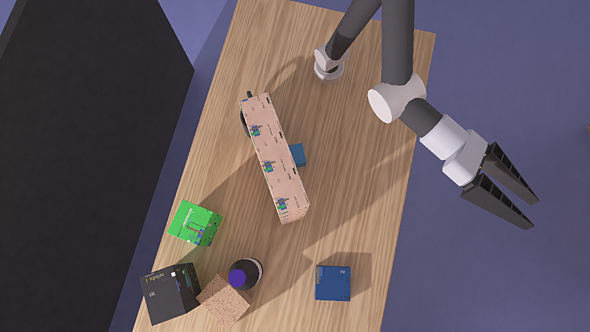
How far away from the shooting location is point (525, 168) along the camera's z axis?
163.6 centimetres

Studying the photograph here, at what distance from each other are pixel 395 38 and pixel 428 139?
0.151m

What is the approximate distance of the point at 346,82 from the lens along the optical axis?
3.275 ft

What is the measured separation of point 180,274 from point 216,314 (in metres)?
0.119

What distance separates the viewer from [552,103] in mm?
1702

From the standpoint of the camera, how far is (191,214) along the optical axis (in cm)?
79.5

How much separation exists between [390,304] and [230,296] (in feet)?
2.991

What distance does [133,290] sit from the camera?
150.9 centimetres

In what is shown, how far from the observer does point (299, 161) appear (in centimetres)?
90.8

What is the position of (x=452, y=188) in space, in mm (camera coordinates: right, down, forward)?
(666, 93, 1614)

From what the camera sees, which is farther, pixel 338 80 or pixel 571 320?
pixel 571 320

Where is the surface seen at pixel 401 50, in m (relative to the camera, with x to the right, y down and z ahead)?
(0.149, -0.162, 0.535)

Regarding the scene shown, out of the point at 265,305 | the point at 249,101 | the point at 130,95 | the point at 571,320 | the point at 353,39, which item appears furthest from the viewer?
the point at 571,320

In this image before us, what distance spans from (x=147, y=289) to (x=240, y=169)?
0.345m

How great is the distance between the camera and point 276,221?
919 millimetres

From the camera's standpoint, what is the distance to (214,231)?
34.81 inches

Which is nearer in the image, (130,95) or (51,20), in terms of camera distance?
(51,20)
